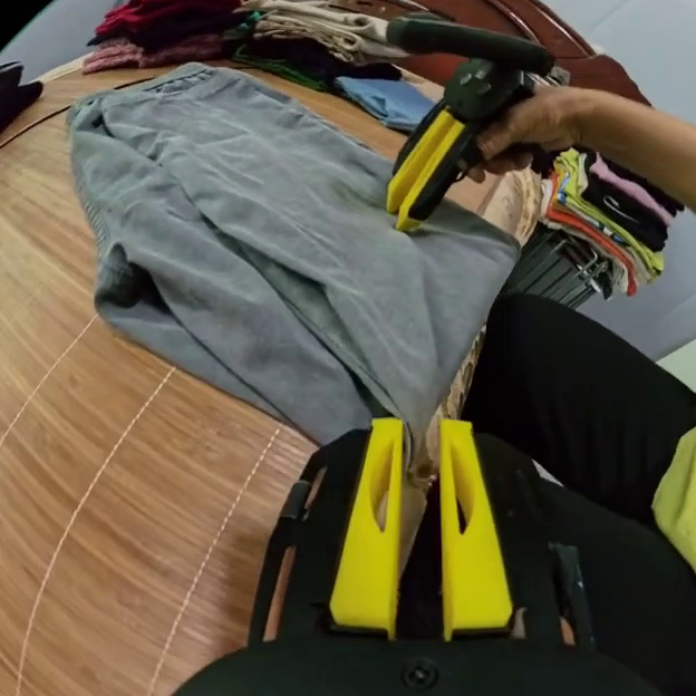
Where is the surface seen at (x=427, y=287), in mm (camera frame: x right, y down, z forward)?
(93, -76, 378)

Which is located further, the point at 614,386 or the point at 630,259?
the point at 630,259

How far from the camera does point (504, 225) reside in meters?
0.68

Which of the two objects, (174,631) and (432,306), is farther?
(432,306)

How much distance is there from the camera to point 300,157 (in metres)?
0.45

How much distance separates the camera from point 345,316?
0.976ft

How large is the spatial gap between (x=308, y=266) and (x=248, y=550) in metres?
0.26

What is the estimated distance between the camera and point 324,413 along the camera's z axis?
0.777 ft

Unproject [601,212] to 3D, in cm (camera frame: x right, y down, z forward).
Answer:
(91.0, -59.5, 92.1)

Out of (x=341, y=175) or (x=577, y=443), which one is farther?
(x=341, y=175)

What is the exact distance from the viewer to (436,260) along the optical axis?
16.33 inches

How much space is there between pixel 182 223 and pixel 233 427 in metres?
0.22

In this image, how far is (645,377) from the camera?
0.33m

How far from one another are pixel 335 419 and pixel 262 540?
10.2 cm

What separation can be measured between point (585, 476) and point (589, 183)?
115.5 centimetres

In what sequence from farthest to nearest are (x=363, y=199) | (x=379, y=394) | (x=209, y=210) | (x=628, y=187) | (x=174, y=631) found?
(x=628, y=187)
(x=363, y=199)
(x=209, y=210)
(x=379, y=394)
(x=174, y=631)

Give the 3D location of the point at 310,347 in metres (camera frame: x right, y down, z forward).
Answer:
(-0.032, -0.001, 0.272)

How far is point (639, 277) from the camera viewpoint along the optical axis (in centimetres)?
96.9

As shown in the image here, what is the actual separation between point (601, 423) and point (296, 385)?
407mm

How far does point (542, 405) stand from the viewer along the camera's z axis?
0.39m

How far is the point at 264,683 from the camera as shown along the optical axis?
34 mm

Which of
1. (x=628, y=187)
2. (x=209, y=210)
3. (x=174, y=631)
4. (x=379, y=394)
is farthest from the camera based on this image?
(x=628, y=187)

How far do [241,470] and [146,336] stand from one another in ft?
0.43
